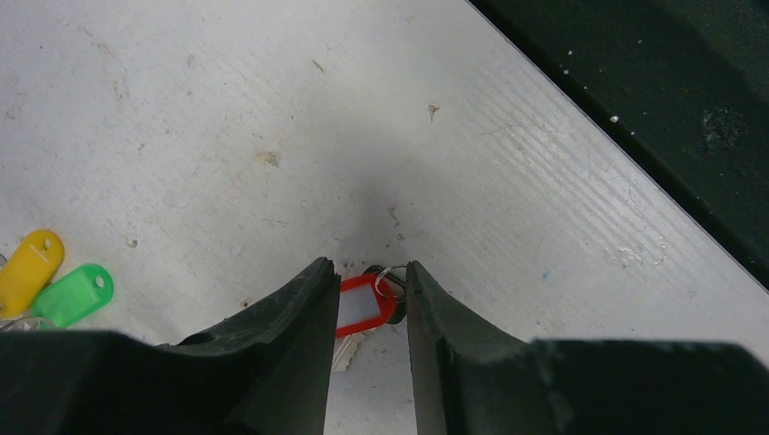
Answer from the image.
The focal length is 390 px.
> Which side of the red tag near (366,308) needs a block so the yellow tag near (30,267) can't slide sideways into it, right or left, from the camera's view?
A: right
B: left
B
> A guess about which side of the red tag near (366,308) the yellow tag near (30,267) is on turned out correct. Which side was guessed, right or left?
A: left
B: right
A
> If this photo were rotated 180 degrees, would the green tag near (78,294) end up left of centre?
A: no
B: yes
A
